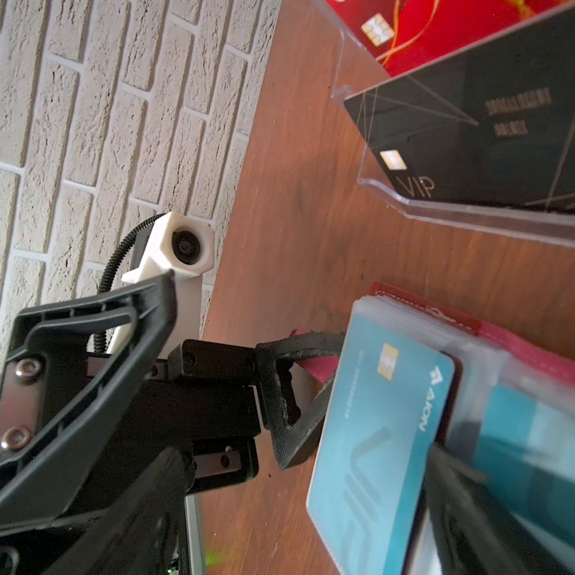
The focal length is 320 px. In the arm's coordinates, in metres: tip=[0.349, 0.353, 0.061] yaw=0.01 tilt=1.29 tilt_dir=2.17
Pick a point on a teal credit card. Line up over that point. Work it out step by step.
Teal credit card: at (393, 382)
Going straight down, the gripper lands at: (389, 462)
Offset right in the image ≈ 0.007 m
Offset up in the image ≈ 0.023 m
Image right, in the arm's axes = (cos(yaw), sin(yaw)) = (cos(0.01), sin(0.01)) = (1.000, 0.010)
Image up, in the arm's axes = (-sin(yaw), cos(yaw)) = (-0.010, 1.000)
Move = offset right * image right + offset up * image up = 0.007 * (1.000, 0.010) + 0.023 * (-0.010, 1.000) = (0.007, 0.023) m
Goal = tip + move = (0.349, 0.353) + (0.007, 0.023) = (0.356, 0.376) m
Length of the move = sqrt(0.007^2 + 0.023^2) = 0.024 m
Lined up to begin with (within 0.02 m)? 0.024 >= 0.02, so no
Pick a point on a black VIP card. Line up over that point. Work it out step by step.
Black VIP card: at (505, 126)
Going straight down, the gripper lands at: (389, 462)
Offset right in the image ≈ 0.070 m
Offset up in the image ≈ 0.069 m
Image right, in the arm's axes = (cos(yaw), sin(yaw)) = (cos(0.01), sin(0.01)) = (1.000, 0.010)
Image up, in the arm's axes = (-sin(yaw), cos(yaw)) = (-0.010, 1.000)
Move = offset right * image right + offset up * image up = 0.070 * (1.000, 0.010) + 0.069 * (-0.010, 1.000) = (0.069, 0.070) m
Goal = tip + move = (0.349, 0.353) + (0.069, 0.070) = (0.418, 0.423) m
Length of the move = sqrt(0.069^2 + 0.070^2) = 0.098 m
Lined up to begin with (within 0.02 m)? 0.098 >= 0.02, so no
